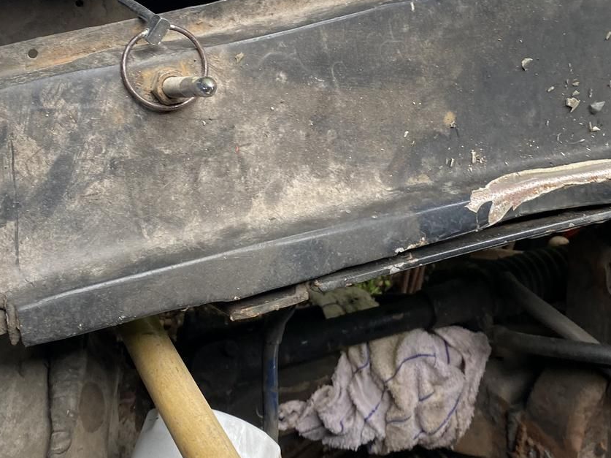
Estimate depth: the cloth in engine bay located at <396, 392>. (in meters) Roughly 0.793 meters from the viewpoint.
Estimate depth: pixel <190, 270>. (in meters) Roughly 0.502 meters from the viewpoint.
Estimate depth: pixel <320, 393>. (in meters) Roughly 0.808 meters from the viewpoint.
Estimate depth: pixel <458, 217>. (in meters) Roughly 0.538 meters from the viewpoint.
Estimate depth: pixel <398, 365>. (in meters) Roughly 0.803 meters from the viewpoint.
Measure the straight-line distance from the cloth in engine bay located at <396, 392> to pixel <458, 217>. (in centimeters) I get 30.7 centimeters.
